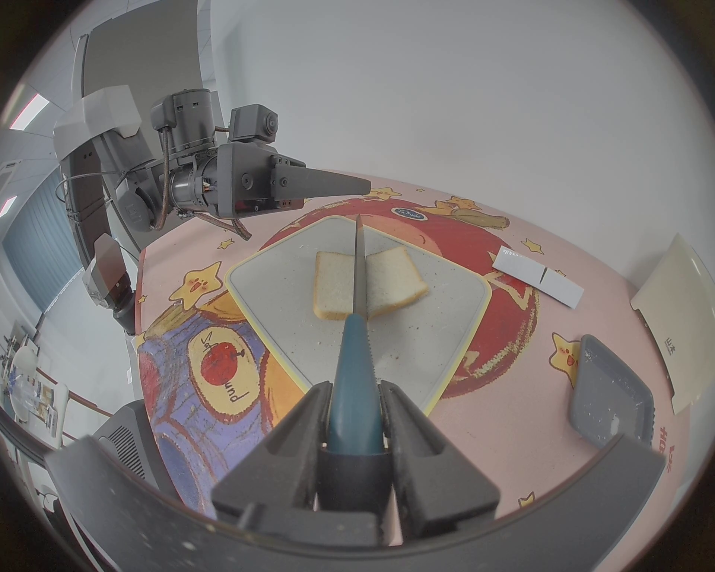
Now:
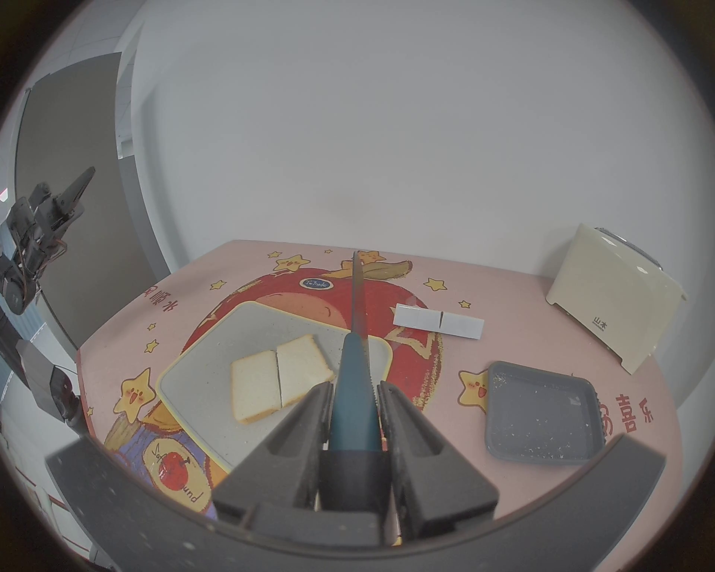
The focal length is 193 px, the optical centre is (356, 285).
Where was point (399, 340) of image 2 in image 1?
[496, 283]
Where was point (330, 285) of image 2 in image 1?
[424, 217]
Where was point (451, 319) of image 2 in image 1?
[554, 277]
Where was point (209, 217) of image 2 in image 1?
[294, 145]
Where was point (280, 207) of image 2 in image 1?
[375, 138]
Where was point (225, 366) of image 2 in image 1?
[306, 266]
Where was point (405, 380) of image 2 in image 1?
[501, 323]
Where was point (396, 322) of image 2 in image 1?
[495, 265]
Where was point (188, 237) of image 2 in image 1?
hidden
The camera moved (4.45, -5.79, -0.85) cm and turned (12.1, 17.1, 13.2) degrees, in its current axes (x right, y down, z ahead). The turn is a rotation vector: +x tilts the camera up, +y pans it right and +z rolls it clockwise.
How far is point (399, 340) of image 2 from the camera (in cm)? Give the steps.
Match in image 1: (496, 283)
Lens distortion: too large to triangulate
Estimated depth ≈ 24.1 cm
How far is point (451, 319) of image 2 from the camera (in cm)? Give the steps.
Match in image 1: (554, 277)
Lens distortion: too large to triangulate
Estimated depth ≈ 23.4 cm
